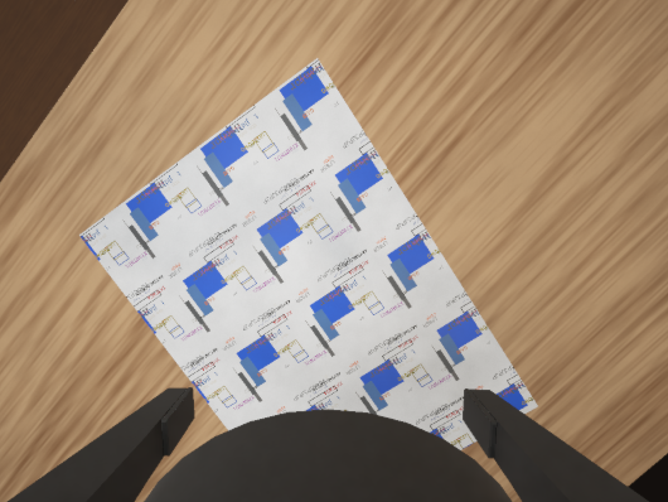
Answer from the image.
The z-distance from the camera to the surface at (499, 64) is 20.7 cm.
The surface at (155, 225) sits 21.6 cm from the camera.
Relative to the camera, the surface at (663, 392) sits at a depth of 23.4 cm.
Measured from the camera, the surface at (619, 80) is 20.9 cm away.
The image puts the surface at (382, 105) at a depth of 20.9 cm.
